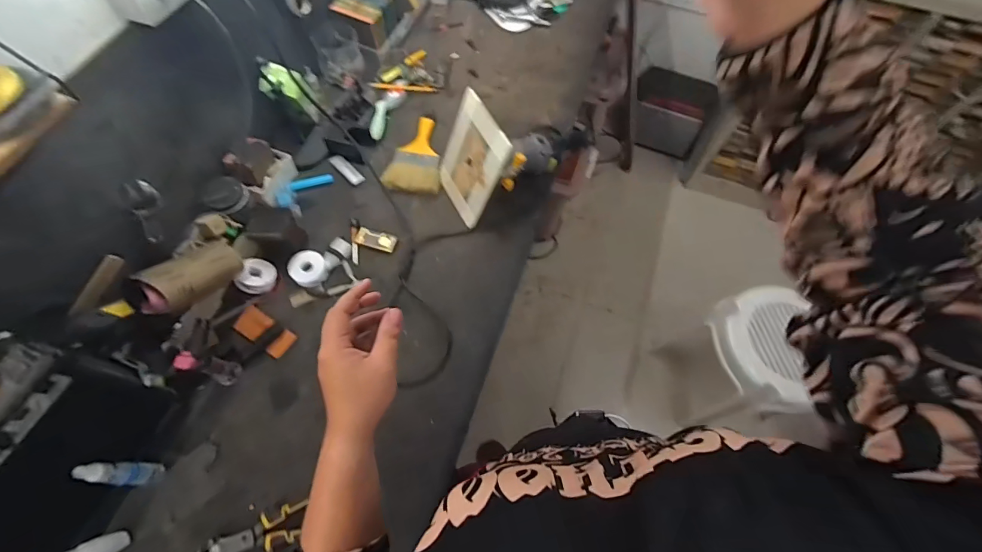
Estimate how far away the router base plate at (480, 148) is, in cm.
79.3
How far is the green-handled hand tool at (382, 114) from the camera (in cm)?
95.3
